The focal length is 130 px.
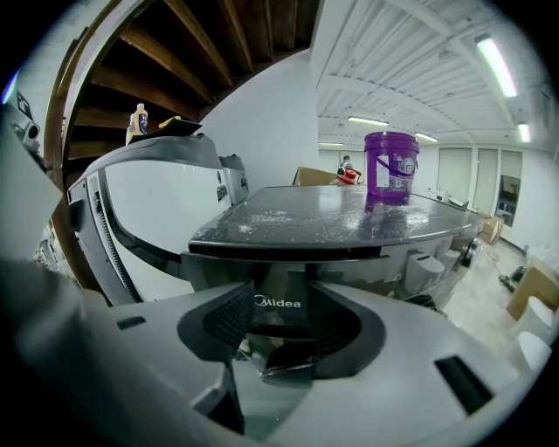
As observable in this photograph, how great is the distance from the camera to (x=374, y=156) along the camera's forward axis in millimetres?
312

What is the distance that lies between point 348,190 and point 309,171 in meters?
0.804

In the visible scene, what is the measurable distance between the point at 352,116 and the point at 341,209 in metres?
4.373

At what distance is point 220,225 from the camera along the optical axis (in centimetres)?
15.9

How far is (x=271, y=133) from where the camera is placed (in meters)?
1.352

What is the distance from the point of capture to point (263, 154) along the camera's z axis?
4.653 ft

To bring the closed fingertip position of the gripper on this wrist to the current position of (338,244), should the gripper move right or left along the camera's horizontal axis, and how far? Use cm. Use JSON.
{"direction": "right", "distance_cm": 6.2}

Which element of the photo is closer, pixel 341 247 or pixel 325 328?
pixel 325 328

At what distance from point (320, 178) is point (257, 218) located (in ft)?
3.652

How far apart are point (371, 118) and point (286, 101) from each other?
3488 millimetres

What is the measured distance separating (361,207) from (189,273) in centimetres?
27.2

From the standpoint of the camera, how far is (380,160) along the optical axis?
29.8 cm

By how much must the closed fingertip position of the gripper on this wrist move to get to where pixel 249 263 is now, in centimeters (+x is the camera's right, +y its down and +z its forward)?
(-2.4, -1.3, 1.0)

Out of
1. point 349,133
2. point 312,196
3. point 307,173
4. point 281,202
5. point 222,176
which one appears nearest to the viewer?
point 281,202

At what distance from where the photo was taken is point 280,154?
1.440 meters

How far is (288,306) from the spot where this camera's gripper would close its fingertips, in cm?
4.2

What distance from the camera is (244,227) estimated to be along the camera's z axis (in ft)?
0.500

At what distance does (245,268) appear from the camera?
118mm

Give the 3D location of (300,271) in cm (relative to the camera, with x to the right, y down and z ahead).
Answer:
(1.7, 4.6, 11.4)

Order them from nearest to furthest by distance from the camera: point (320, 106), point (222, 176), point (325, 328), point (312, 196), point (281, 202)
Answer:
point (325, 328) < point (281, 202) < point (312, 196) < point (222, 176) < point (320, 106)

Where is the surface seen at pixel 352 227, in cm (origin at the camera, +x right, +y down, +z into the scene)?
(8.5, 0.9, 14.8)

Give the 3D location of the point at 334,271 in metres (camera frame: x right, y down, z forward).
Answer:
(0.049, 0.048, 0.114)

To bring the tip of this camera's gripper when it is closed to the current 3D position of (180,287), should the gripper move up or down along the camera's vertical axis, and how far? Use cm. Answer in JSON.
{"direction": "down", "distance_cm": 16.0}

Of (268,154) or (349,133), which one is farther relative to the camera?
(349,133)

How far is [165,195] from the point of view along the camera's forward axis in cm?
27.8

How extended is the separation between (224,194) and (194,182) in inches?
7.70
